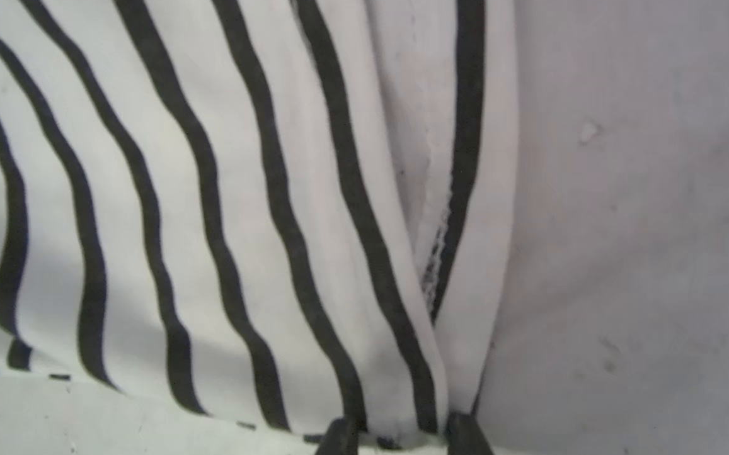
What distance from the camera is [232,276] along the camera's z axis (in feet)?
0.330

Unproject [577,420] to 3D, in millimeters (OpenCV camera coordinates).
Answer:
(47, 39, 92)

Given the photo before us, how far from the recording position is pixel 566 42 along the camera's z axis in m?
0.070

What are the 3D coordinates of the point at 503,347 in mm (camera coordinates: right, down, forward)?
(31, 24, 92)

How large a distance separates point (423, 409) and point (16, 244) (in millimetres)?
105

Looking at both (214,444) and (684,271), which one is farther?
(214,444)

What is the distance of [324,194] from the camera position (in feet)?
0.288

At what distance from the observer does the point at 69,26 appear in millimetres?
88

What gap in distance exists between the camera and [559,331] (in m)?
0.087

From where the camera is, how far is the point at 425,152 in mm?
82

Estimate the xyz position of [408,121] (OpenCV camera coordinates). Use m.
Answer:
(0.009, -0.019, 0.081)

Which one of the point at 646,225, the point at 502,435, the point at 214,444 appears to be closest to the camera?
the point at 646,225

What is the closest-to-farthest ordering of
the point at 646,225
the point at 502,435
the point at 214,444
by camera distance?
the point at 646,225, the point at 502,435, the point at 214,444

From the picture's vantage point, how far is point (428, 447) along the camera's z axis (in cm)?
10.6

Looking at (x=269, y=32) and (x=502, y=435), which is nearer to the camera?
(x=269, y=32)

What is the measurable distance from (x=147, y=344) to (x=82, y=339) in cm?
1.5

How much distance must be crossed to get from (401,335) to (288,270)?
0.092 feet

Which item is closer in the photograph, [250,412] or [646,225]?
[646,225]

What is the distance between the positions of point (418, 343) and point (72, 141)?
8.6cm

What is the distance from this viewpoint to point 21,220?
0.363ft

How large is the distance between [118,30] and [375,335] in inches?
3.07

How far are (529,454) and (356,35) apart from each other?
9.4cm

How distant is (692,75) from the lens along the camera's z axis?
2.61 inches
